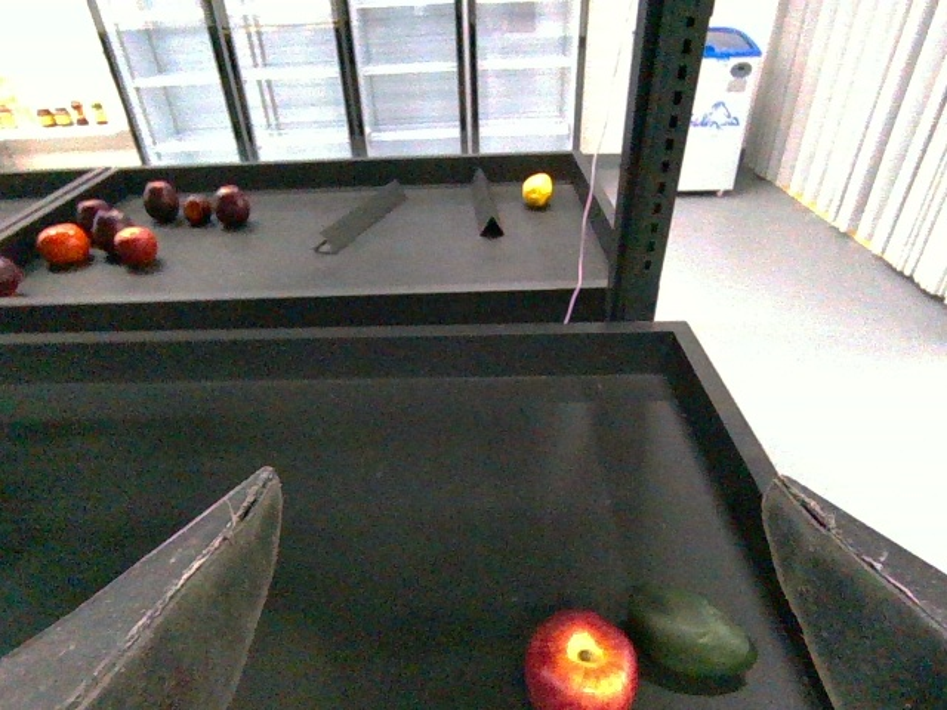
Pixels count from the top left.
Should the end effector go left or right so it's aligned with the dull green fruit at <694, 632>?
Right

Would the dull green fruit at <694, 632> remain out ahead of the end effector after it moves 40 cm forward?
No

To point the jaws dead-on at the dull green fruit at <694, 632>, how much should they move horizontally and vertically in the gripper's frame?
Right: 15.9 cm; down: 33.0 cm

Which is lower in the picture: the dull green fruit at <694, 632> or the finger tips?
The dull green fruit at <694, 632>

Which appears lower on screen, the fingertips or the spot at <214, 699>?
The spot at <214, 699>

